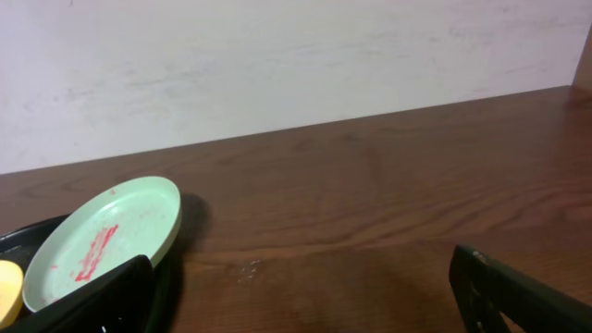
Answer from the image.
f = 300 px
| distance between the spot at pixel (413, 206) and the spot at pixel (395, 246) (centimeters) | 7.2 |
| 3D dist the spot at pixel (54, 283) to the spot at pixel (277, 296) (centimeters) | 25.1 |
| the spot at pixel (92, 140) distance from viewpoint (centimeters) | 61.1 |
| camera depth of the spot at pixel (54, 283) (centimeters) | 32.7 |
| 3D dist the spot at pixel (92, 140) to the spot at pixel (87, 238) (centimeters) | 31.7 |
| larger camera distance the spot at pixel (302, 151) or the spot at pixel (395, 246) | spot at pixel (302, 151) |
